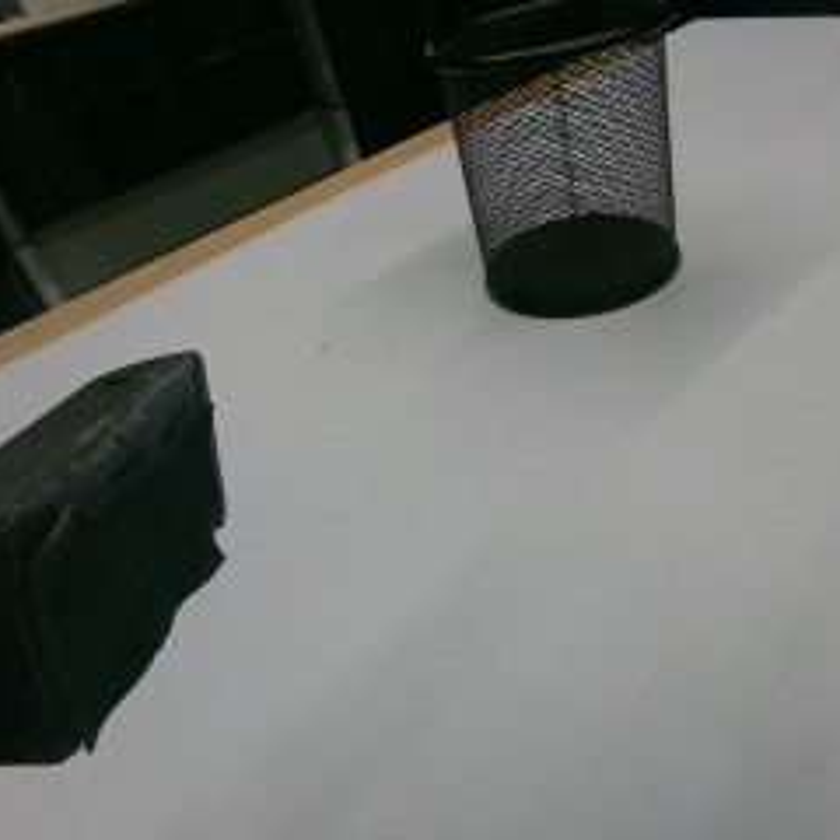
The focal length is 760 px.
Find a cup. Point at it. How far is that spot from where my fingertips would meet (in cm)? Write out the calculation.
Where the fingertips would meet: at (571, 433), depth ≈ 11.2 cm
Cup: at (568, 159), depth ≈ 26.6 cm
Forward = object depth - fingertip depth = 26.6 - 11.2 = 15.4 cm
Right of the fingertips ≈ 1.3 cm
Down from the fingertips ≈ -9.3 cm
Total distance = sqrt(forward^2 + right^2 + down^2) = sqrt(15.4^2 + 1.3^2 + (-9.3)^2) = 18.0 cm
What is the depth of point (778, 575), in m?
0.19
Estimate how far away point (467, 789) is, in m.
0.16
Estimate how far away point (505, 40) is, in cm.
29.4
